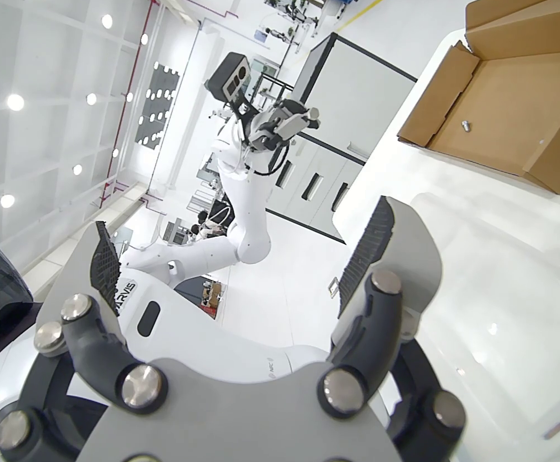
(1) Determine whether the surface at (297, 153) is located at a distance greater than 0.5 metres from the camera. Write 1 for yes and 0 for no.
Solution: 1
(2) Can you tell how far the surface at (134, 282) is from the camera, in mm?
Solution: 429
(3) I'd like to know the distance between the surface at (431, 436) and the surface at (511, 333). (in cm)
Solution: 37.1
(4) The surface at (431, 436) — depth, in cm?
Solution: 7.1
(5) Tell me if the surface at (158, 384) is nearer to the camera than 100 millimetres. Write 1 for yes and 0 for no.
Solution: 1
